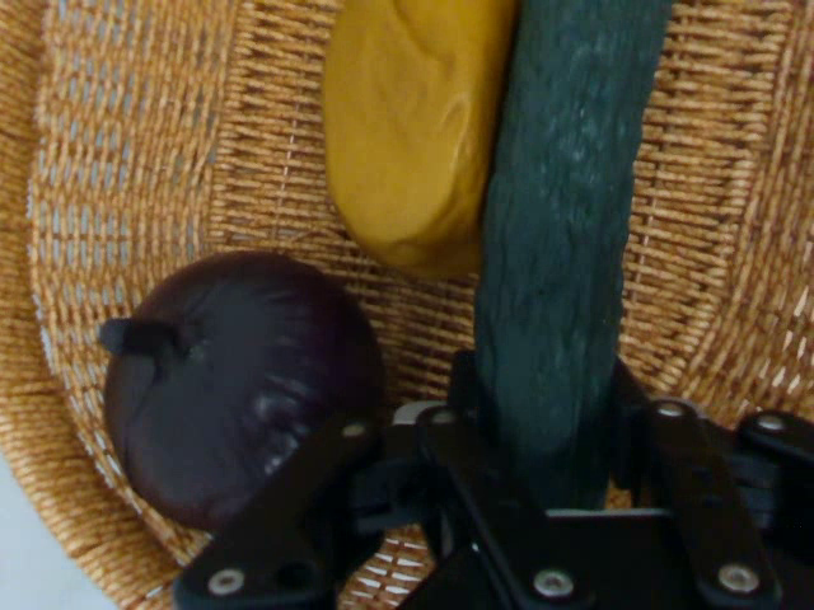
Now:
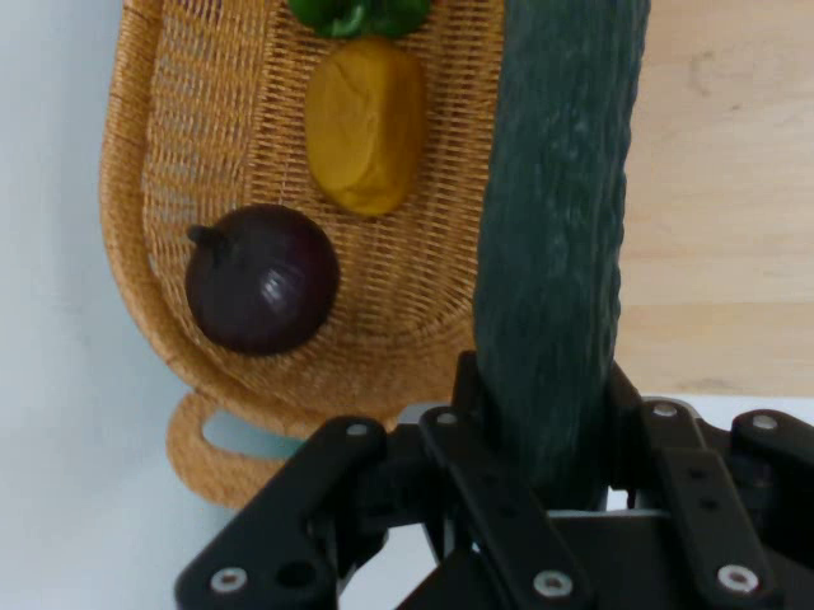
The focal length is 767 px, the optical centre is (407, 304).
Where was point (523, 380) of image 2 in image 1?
moved
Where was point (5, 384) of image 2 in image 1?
out of view
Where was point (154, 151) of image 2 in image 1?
[51, 147]
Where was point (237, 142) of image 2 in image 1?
[200, 127]
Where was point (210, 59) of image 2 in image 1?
out of view
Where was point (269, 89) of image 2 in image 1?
[254, 37]
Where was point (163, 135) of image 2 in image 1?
[68, 116]
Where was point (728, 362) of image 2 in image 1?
out of view
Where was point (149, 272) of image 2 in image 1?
[42, 369]
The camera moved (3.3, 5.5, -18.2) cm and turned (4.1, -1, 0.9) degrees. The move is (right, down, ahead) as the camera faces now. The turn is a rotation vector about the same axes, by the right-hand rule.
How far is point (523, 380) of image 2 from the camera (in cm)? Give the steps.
Same point in image 1: it moved, so can't triangulate
Depth by eye ≈ 15.8 cm
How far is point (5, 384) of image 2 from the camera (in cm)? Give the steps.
Same point in image 1: out of view, so can't triangulate
Depth by eye ≈ 51.1 cm
